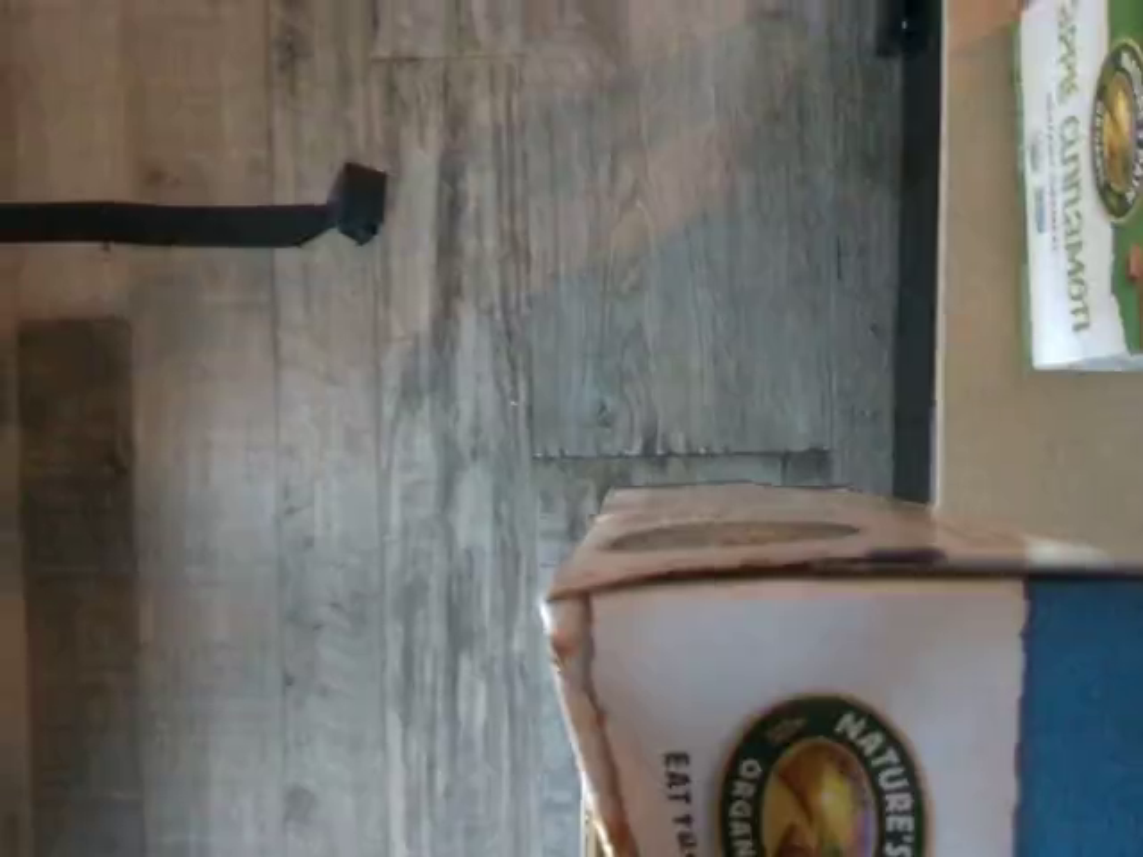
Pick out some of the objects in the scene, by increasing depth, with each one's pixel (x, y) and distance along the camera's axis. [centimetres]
1. green and white box: [1081, 61], 32.8 cm
2. black metal leg: [356, 204], 48.5 cm

